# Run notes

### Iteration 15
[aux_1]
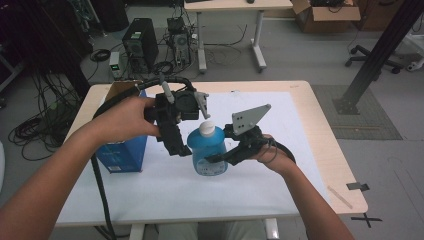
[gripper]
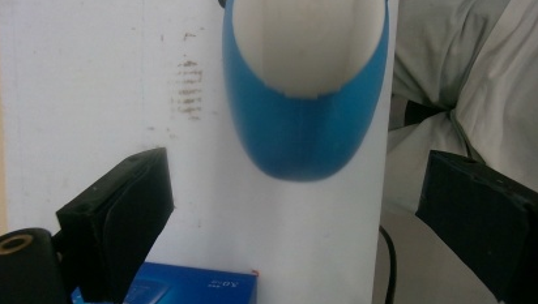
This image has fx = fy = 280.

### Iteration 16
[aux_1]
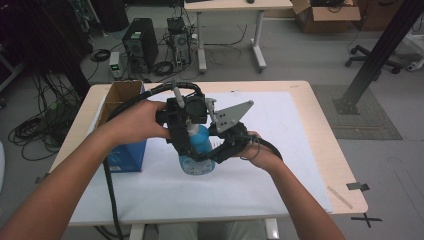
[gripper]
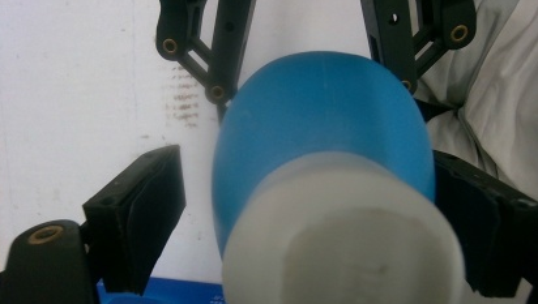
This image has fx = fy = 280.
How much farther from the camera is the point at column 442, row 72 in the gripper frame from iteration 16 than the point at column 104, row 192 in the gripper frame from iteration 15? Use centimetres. 35.3 cm
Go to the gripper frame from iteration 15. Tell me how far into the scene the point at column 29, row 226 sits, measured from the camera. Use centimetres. 38.9 cm
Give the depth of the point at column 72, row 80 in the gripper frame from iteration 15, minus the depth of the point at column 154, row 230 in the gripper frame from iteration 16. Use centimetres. 28.1 cm
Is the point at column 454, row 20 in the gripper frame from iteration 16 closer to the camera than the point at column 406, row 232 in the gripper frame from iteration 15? yes
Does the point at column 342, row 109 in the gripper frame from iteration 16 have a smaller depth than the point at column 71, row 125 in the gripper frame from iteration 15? yes
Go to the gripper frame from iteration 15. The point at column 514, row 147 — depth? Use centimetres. 37.8 cm
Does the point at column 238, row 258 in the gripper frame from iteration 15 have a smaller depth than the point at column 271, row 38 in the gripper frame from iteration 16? no
